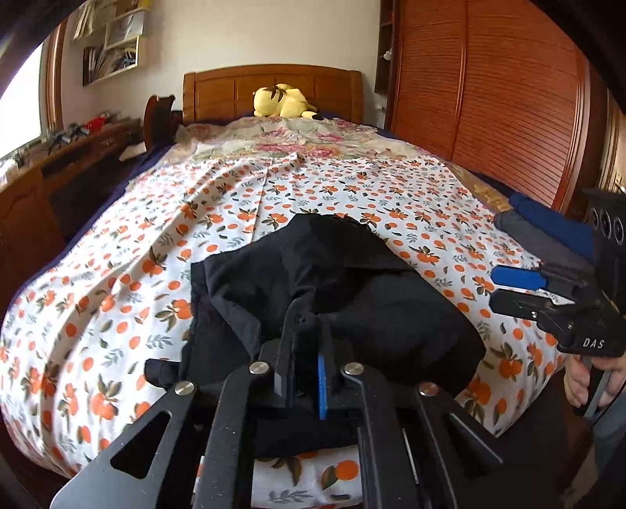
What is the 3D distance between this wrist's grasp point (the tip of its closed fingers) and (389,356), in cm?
5.4

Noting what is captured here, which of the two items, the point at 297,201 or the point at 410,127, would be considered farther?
the point at 410,127

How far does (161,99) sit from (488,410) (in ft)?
5.168

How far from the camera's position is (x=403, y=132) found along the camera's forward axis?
4.621ft

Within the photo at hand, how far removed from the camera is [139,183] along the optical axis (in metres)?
0.652

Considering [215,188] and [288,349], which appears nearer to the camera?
[288,349]

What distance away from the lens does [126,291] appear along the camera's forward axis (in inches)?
11.29

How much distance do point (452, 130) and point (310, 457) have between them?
1.409 metres

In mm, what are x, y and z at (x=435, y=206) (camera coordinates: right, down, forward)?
(342, -152, 570)

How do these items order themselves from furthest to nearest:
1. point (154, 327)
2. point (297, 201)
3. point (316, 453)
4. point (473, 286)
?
point (297, 201), point (473, 286), point (154, 327), point (316, 453)

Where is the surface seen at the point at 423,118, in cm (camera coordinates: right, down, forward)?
(71.4, -88.7, 116.8)

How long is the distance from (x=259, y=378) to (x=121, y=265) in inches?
15.24

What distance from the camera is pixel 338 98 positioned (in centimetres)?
159.1

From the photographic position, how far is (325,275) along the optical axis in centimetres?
17.8

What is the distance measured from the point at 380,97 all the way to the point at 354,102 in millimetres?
324

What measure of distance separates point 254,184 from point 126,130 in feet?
4.964

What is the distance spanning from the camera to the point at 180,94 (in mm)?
1351

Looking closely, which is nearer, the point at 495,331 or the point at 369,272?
the point at 369,272

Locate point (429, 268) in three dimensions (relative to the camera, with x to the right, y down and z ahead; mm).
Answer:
(200, 8, 365)

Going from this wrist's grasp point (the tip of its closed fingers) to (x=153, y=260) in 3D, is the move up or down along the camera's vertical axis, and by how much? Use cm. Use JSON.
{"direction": "up", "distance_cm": 3.8}

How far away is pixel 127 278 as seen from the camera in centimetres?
30.0

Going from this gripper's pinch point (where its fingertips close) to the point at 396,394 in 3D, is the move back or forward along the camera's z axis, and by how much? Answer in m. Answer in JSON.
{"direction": "back", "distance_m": 0.064}

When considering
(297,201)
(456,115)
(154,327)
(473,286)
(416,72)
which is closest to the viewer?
(154,327)

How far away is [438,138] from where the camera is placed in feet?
3.597

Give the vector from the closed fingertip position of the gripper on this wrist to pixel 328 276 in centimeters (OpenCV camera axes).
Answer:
(1.6, -2.5, 4.7)

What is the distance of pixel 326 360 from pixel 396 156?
1036 millimetres

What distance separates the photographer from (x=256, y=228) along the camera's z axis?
1.444 ft
